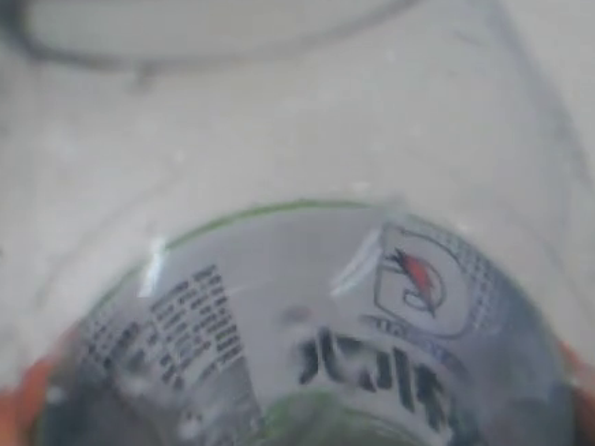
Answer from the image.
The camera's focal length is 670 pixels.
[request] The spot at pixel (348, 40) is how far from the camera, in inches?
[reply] around 13.3 inches
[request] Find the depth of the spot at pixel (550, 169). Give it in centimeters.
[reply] around 27.7 centimeters
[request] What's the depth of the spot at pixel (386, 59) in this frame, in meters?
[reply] around 0.325 meters
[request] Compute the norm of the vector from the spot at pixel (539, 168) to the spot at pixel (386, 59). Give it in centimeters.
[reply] around 9.3 centimeters
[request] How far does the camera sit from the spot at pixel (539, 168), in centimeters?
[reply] around 27.8 centimeters
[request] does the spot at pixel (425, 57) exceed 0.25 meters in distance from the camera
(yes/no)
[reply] yes
